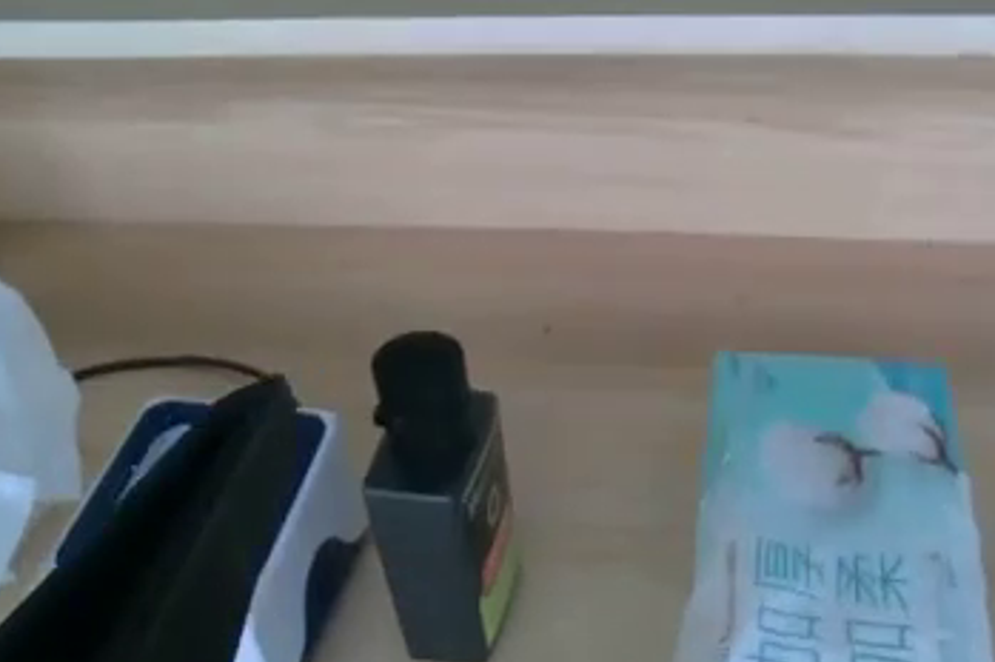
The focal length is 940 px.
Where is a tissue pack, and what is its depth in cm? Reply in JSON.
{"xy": [848, 614], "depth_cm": 33.2}
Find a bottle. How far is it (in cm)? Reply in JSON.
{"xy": [440, 546], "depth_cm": 33.8}
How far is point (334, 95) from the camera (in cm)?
59.7
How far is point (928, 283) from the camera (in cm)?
60.4
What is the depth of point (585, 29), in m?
0.442
